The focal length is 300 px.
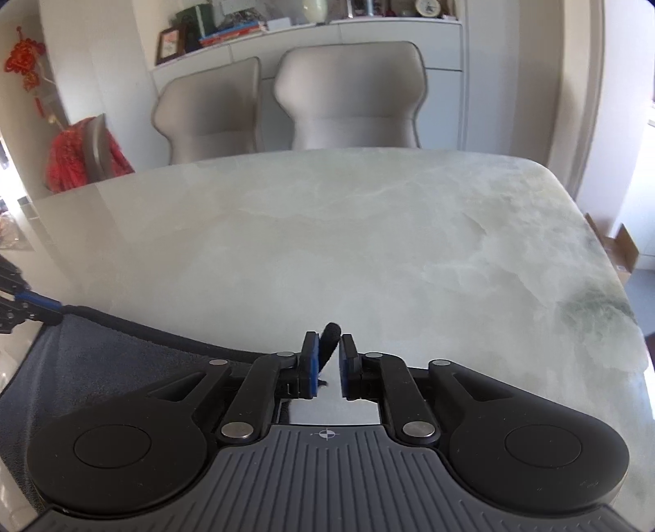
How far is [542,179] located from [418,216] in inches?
7.72

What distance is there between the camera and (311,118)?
0.866 m

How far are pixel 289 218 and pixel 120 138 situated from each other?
1523mm

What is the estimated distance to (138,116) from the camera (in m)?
1.116

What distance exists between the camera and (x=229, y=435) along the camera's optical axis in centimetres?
5.2

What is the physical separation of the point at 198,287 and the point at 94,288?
0.146 metres

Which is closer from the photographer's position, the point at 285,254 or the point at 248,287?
the point at 248,287

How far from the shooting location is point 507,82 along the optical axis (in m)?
0.784

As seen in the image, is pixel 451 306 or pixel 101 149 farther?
pixel 101 149

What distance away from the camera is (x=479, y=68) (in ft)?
2.570

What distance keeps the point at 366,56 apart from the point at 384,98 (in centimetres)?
14.1

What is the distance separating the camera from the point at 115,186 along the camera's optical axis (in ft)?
1.530

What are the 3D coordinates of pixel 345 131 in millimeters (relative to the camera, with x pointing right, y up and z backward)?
(53, 426, -876)

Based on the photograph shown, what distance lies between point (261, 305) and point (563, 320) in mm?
224

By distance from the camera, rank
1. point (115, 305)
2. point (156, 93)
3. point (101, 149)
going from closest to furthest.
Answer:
point (115, 305)
point (101, 149)
point (156, 93)

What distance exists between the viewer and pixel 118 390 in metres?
0.163

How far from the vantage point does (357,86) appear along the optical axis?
2.554 feet

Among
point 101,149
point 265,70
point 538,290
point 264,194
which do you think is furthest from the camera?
point 265,70

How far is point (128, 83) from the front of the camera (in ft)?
3.261

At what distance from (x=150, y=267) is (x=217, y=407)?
25.5 cm

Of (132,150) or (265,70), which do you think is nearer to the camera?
(265,70)

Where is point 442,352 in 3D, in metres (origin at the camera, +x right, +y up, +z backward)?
(0.070, -0.051, -0.174)

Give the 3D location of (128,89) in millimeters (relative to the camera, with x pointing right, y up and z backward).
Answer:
(-928, 839, -1016)
